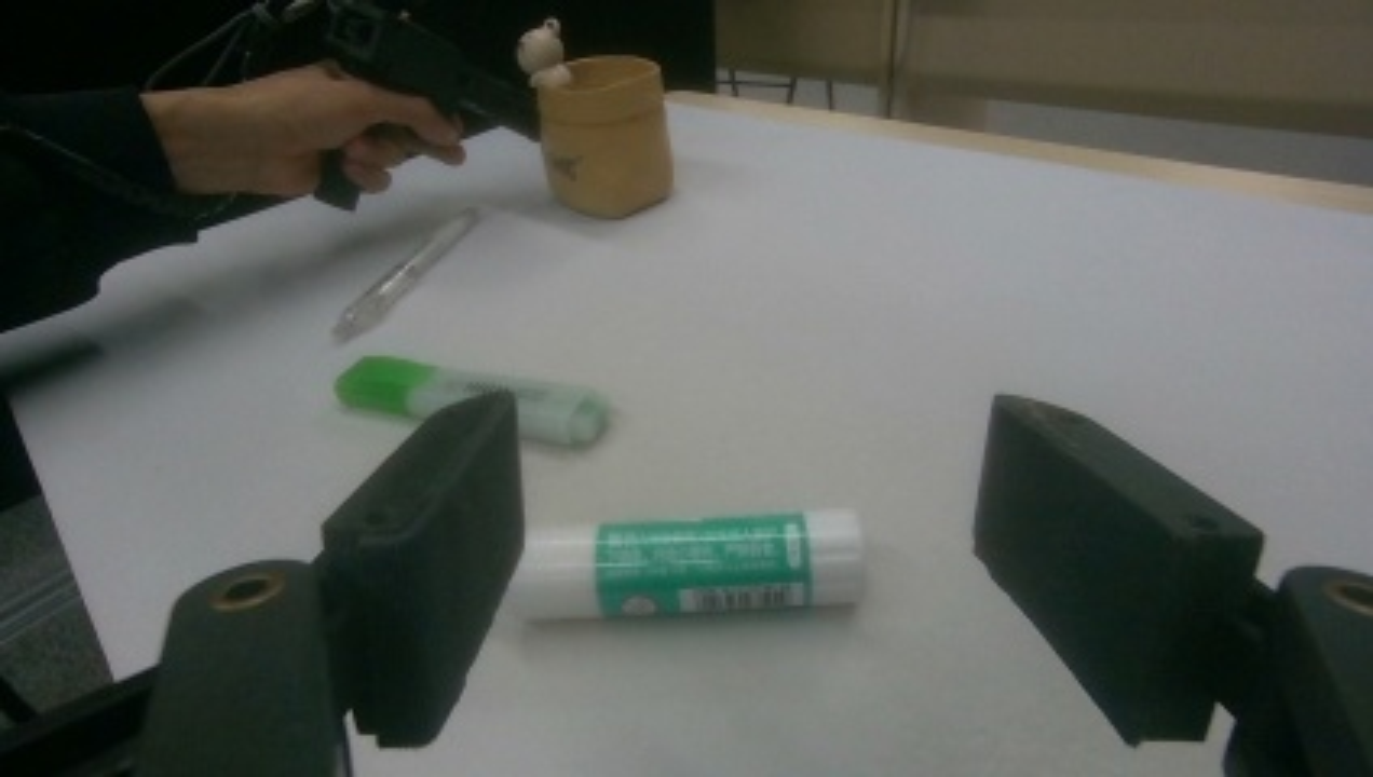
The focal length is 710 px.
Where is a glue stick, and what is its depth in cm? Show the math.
Position in the image: (778, 558)
Edges: (681, 521), (687, 612)
Span in the image = √((687 - 681)² + (612 - 521)²) = 91 px
Actual span ≈ 2.4 cm
Depth = focal length · actual span / span in the image = 710 · 2.4 / 91 = 18.7 cm
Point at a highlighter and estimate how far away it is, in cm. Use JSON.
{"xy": [386, 383], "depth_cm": 28.7}
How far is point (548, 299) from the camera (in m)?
0.358
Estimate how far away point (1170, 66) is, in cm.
131.9
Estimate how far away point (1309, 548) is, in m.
0.200
